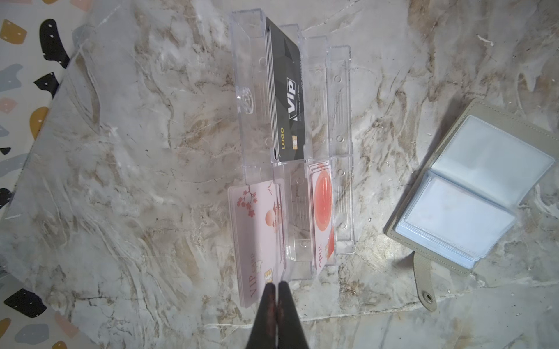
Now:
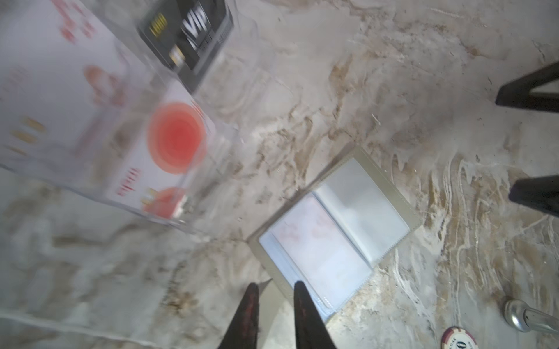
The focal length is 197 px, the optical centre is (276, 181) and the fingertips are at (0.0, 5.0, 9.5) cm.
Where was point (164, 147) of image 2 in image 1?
[321, 214]
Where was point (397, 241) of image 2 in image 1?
[540, 177]
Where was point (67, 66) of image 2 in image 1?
[260, 230]
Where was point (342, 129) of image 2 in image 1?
[443, 81]
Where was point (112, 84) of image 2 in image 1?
[275, 212]
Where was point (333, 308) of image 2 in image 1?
[479, 256]
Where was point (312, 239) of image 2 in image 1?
[444, 212]
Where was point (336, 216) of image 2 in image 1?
[463, 182]
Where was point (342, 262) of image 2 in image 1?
[480, 219]
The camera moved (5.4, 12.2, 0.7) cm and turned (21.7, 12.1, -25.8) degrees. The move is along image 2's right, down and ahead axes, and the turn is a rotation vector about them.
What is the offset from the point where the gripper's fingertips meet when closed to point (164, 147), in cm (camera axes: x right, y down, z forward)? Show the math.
Same point in image 1: (321, 214)
Lens distortion: small
With the camera's turn undone = (321, 214) rotated by (-21.7, -12.1, 25.8) degrees = (243, 307)
Shift in y = 307 − 147 = 160 px
Pixels from centre = 307 − 181 = 126 px
Depth = (focal length × move down − pixels from centre × move ahead) / shift = (197 × 12.2 − 126 × 0.7) / 160 = (2403.4 − 88.2) / 160 = 2315.2 / 160 = 14.5 cm
Right of the camera = (x − centre x) × depth / focal length = (164 − 276) × 14.5 / 197 = -8.2 cm
Down from the camera = (y − centre y) × depth / focal length = (147 − 181) × 14.5 / 197 = -2.5 cm
Offset = (right, down, depth) − fingertips = (-8.2, -2.5, 14.5) − (0.0, 5.0, 9.5) = (-8.2, -7.5, 5.0) cm
Between the fingers? no
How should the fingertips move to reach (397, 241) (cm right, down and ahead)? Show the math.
Same point in image 1: (540, 177)
Lens distortion: small
With the camera's turn undone = (540, 177) rotated by (-21.7, -12.1, 25.8) degrees = (443, 348)
Shift in y = 348 − 241 = 107 px
Pixels from centre = 348 − 181 = 167 px
Depth = (focal length × move down − pixels from centre × move ahead) / shift = (197 × 12.2 − 167 × 0.7) / 107 = (2403.4 − 116.9) / 107 = 2286.5 / 107 = 21.4 cm
Right of the camera ≈ 13.3 cm
Down from the camera ≈ 6.1 cm
Offset = (right, down, depth) − fingertips = (13.3, 6.1, 21.4) − (0.0, 5.0, 9.5) = (13.3, 1.1, 11.9) cm
Between the fingers? no
